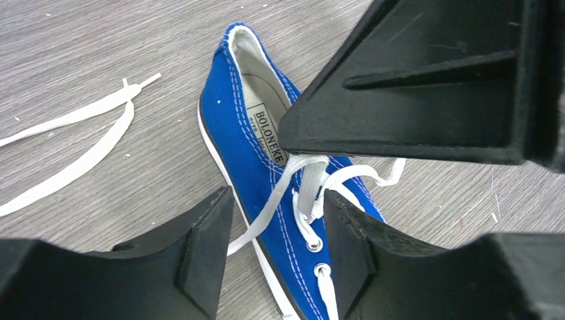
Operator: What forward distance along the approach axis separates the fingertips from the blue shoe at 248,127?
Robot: 4.3 cm
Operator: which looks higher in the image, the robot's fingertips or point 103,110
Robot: point 103,110
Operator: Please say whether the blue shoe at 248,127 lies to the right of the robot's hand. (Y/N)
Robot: N
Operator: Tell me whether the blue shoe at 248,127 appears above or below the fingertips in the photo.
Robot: above
